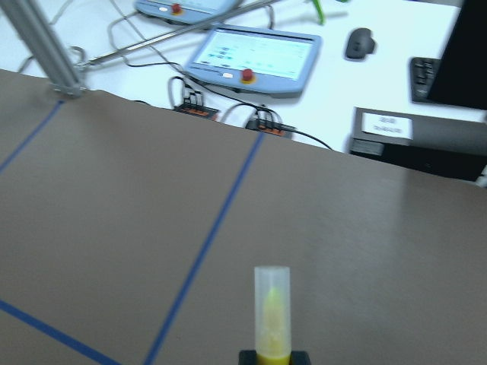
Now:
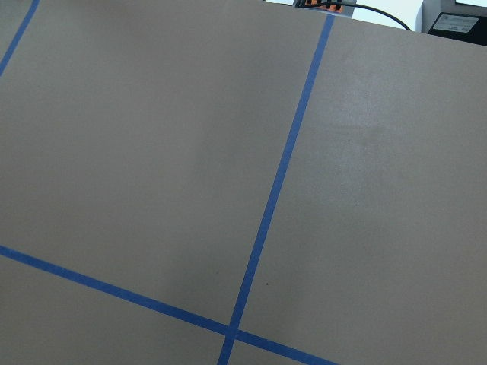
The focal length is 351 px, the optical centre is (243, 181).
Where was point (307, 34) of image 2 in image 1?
[241, 146]
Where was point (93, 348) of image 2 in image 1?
out of view
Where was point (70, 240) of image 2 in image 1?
out of view
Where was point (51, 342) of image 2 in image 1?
out of view
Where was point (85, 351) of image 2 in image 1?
out of view
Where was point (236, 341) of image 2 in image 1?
out of view
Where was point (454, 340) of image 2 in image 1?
out of view
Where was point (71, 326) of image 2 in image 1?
out of view
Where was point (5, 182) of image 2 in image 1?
out of view
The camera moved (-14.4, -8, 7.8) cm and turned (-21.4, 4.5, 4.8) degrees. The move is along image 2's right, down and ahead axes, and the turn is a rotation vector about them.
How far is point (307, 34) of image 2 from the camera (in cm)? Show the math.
Match in image 1: (241, 146)
Lens distortion: small
Without the rotation = (241, 146) rotated by (21.4, -4.5, -4.8) degrees = (202, 3)
Disparity in x = 202 - 307 = -105 px
Pixels from centre = 202 - 243 = -41 px
Depth = (focal length × move right - pixels from centre × move ahead) / disparity = (351 × (-14.4) - (-41) × 7.8) / (-105) = (-5054.4 - (-319.8)) / (-105) = -4734.6 / (-105) = 45.1 cm
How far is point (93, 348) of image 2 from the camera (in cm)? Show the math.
Match in image 1: out of view, so can't triangulate
Depth ≈ 37.0 cm
